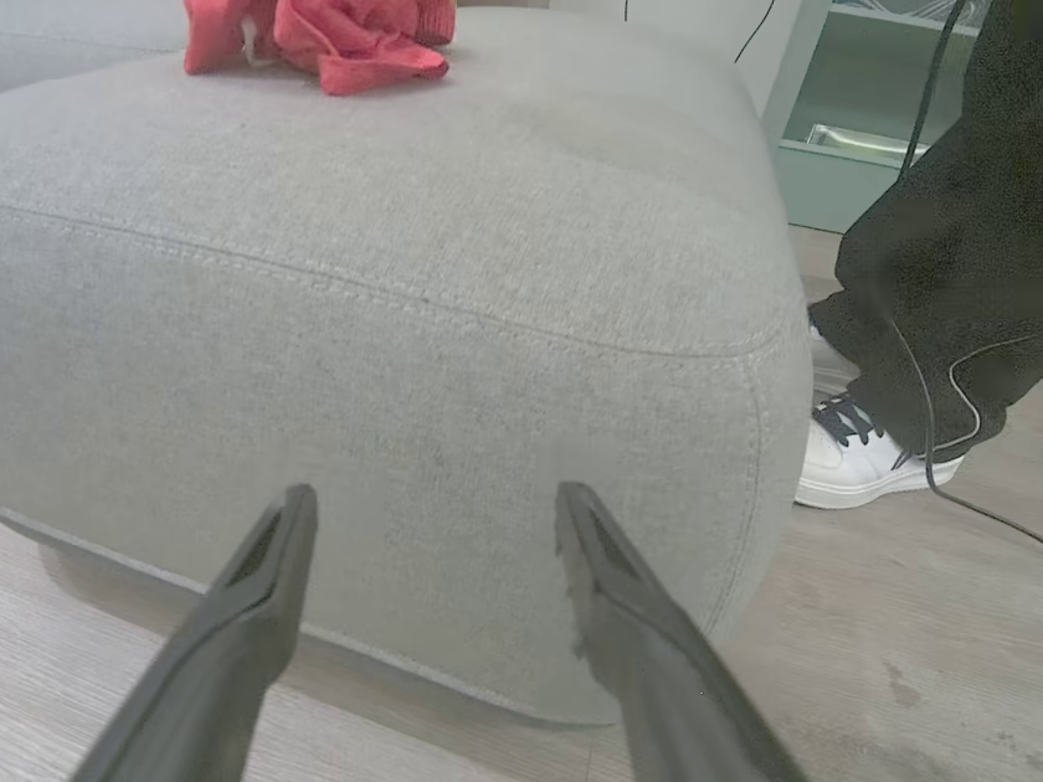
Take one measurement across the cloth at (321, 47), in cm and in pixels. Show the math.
Real span ≈ 14.5 cm
Edge pixels: (188, 47), (428, 47)
Span in the image = 428 − 188 = 240 px
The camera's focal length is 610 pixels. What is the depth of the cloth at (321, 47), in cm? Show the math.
Distance from the camera = focal length × real span ÷ span in the image = 610 × 14.5 ÷ 240 = 36.9 cm
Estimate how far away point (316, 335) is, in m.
0.254
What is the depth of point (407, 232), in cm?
25.9
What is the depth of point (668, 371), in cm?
23.7
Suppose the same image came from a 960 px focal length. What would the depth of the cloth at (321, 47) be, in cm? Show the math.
Distance from the camera = focal length × real span ÷ span in the image = 960 × 14.5 ÷ 240 = 58.0 cm
